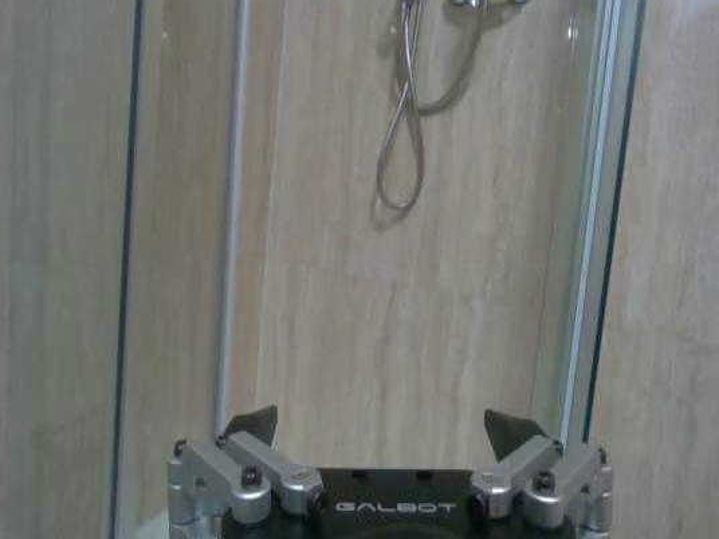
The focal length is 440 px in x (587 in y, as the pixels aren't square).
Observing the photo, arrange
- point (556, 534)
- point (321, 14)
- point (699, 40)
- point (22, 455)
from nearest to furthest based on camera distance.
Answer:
point (556, 534) < point (22, 455) < point (699, 40) < point (321, 14)

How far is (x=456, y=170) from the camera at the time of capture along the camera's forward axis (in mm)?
1096

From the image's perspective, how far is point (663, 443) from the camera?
0.958 meters

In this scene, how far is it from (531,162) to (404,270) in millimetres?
365

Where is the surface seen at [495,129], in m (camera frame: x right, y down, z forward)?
(0.335, -0.258, 1.067)

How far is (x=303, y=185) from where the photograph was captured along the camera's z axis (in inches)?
48.27

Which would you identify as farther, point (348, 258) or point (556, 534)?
point (348, 258)

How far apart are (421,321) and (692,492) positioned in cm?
65.3

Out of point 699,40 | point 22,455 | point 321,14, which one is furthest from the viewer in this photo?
point 321,14

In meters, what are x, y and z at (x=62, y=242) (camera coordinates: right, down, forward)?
(-0.480, -0.033, 0.703)

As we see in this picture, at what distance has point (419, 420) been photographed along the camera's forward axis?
1130 mm

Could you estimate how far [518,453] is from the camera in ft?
0.505

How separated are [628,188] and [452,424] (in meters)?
0.579

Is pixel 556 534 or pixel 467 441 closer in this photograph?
pixel 556 534

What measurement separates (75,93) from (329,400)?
795 millimetres

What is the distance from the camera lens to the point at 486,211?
1.073 meters

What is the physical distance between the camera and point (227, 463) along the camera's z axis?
0.156 m

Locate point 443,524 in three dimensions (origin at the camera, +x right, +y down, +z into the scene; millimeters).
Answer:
(26, 59, 132)

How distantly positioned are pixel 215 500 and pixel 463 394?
39.50 inches

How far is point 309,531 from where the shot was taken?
134mm

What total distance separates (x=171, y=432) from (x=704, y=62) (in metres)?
1.318

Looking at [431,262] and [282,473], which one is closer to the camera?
[282,473]

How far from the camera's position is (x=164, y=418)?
0.958 metres
